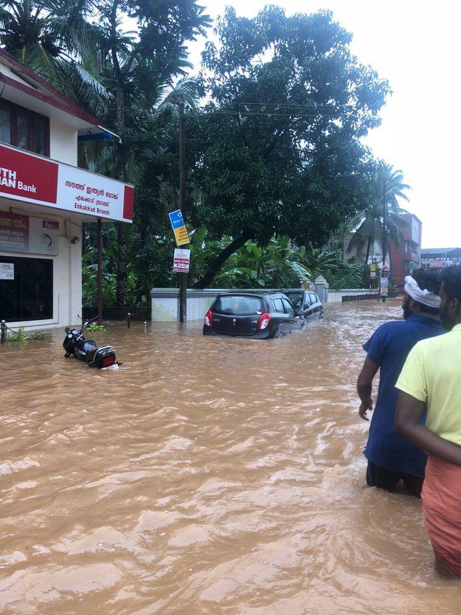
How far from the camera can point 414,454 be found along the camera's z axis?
3383 mm

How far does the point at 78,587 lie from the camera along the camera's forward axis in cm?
270

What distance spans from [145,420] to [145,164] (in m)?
17.1

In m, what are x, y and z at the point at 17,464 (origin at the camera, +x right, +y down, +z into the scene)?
(-1.86, 1.37, 4.45)

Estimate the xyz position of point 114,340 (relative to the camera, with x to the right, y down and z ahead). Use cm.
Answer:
(-294, 84, 1292)

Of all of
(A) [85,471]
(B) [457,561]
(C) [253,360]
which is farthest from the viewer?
(C) [253,360]

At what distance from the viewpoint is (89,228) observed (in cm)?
2866

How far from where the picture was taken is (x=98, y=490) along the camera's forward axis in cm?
392

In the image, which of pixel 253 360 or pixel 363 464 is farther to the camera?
pixel 253 360

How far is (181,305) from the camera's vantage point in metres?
17.6

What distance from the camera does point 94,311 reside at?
1828 cm

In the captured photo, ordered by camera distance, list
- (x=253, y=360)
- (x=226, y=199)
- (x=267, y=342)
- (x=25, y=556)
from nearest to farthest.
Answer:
(x=25, y=556), (x=253, y=360), (x=267, y=342), (x=226, y=199)

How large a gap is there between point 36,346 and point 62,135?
6827 mm

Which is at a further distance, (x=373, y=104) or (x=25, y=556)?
(x=373, y=104)

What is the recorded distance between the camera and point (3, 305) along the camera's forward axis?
13914 millimetres

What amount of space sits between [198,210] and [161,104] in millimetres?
8549

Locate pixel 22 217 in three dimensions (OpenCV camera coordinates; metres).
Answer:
(-5.79, -2.52, 14.16)

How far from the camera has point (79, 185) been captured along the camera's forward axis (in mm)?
13695

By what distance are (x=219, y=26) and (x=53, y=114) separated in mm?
8699

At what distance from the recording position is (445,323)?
2.62m

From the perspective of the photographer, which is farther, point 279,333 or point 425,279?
point 279,333

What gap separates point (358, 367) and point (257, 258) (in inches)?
657

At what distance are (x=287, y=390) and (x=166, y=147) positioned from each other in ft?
51.2
